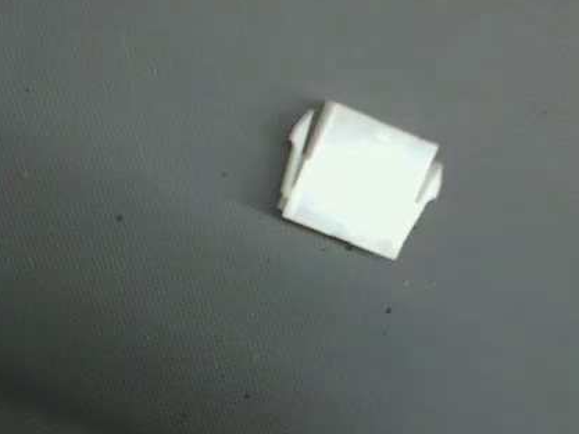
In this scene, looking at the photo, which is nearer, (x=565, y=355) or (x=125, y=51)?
(x=125, y=51)

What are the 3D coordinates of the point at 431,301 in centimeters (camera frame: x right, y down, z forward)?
(3.1, 1.9, 18.5)

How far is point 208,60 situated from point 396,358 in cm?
7.6

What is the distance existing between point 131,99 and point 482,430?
108mm

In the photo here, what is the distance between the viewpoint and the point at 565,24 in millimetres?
178

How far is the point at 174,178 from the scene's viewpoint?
0.17 metres

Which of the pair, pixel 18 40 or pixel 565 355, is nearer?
pixel 18 40

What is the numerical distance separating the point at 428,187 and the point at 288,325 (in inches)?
1.67

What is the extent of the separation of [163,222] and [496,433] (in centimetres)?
9.0

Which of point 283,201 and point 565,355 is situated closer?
point 283,201

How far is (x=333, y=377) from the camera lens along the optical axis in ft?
0.61

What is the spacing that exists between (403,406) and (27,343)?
0.08 metres

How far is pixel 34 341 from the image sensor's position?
0.577ft

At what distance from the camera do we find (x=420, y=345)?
18.7 centimetres

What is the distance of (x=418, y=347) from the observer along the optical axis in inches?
7.36

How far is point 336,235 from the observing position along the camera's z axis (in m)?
0.17

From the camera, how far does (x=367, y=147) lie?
0.548 feet

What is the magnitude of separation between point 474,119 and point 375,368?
0.06m

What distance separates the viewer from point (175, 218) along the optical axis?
175 mm

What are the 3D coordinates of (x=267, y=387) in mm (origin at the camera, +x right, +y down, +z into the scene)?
(-5, 38, 184)

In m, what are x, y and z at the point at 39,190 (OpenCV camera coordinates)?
(-0.050, -0.005, 0.170)
